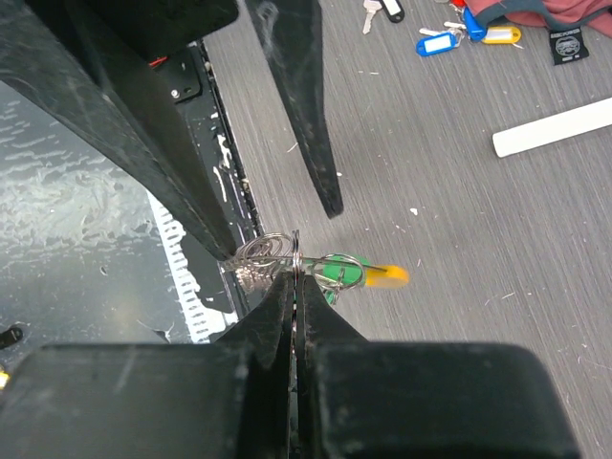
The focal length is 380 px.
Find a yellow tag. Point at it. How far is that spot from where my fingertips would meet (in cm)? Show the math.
Where the fingertips would meet: pixel (295, 278), depth ~ 14.9 cm
Yellow tag: pixel (498, 35), depth ~ 45.7 cm
Ahead = object depth - fingertip depth = 45.7 - 14.9 = 30.8 cm
Right of the fingertips ~ 24.5 cm
Down from the fingertips ~ -26.1 cm
Total distance = sqrt(ahead**2 + right**2 + down**2) = sqrt(30.8**2 + 24.5**2 + (-26.1)**2) = 47.2 cm
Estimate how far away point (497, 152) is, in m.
0.438
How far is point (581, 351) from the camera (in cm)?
44.5
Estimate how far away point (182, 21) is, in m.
0.121
